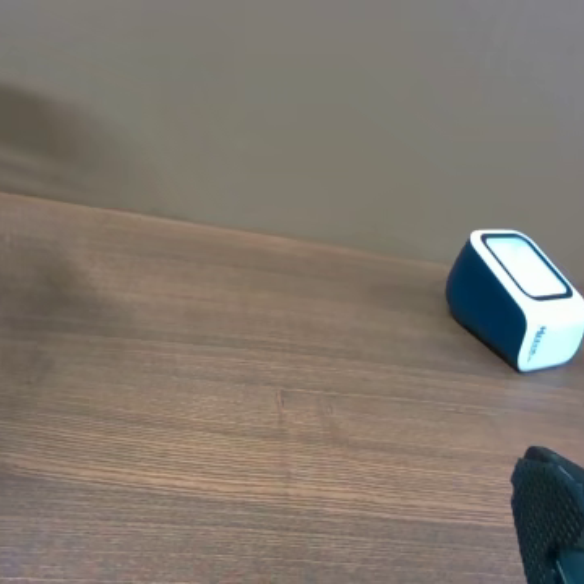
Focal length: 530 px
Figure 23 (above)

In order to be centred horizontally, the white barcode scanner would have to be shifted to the left.
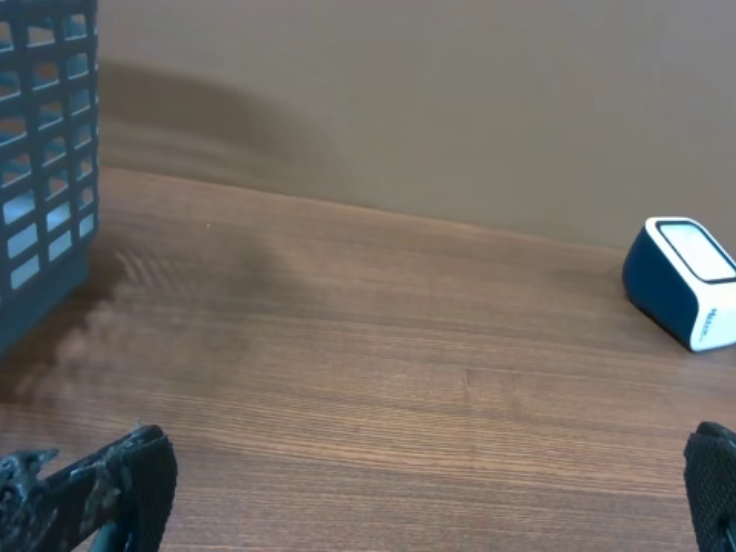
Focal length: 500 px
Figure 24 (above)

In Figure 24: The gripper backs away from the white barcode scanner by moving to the left.
